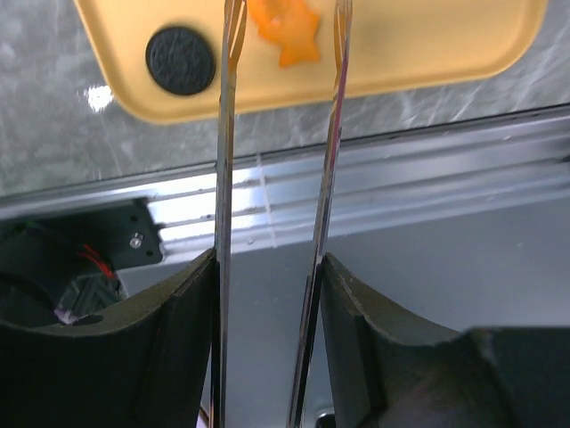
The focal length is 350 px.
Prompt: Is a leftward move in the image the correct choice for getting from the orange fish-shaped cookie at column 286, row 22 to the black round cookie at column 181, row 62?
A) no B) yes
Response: B

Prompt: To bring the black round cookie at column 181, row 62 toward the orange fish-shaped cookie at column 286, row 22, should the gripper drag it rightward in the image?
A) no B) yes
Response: B

